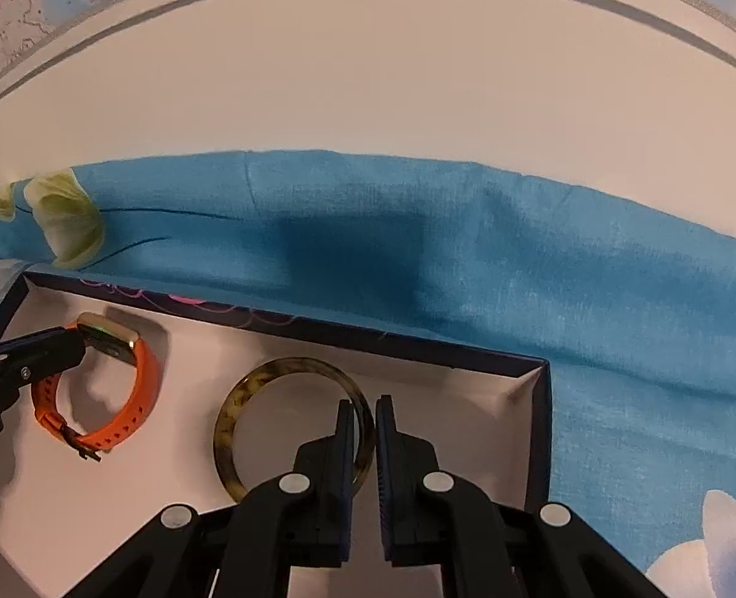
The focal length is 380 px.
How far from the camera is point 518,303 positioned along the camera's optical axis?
0.182 meters

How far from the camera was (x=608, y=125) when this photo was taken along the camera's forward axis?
0.132 meters

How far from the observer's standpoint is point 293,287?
0.697ft

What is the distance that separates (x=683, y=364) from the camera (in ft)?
0.464

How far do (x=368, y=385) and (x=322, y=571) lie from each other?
73 mm

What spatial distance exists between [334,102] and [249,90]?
4.5 centimetres

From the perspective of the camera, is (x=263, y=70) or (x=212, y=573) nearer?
(x=212, y=573)

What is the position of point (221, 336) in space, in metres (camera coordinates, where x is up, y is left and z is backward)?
(-0.016, 0.062, -0.151)

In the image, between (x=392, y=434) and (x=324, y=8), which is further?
(x=324, y=8)

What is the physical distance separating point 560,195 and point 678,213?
0.245 ft

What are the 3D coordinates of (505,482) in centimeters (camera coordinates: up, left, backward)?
(-6.5, -5.0, -11.7)

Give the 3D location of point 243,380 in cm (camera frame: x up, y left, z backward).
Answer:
(-3.2, 5.0, -14.3)

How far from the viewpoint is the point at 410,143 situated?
0.555ft

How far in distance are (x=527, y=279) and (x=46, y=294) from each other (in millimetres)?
285

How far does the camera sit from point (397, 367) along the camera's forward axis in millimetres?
138

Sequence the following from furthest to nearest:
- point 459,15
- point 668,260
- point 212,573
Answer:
point 668,260 > point 459,15 > point 212,573

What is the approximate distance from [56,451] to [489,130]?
10.26 inches

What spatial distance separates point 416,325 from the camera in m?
0.208

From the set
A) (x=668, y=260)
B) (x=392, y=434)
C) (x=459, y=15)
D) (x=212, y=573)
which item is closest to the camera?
(x=212, y=573)

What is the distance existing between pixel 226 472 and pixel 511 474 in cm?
10.4

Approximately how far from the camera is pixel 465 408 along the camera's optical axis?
0.137m

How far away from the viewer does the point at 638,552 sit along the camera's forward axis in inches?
3.67

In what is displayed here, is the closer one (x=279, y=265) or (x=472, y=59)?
(x=472, y=59)
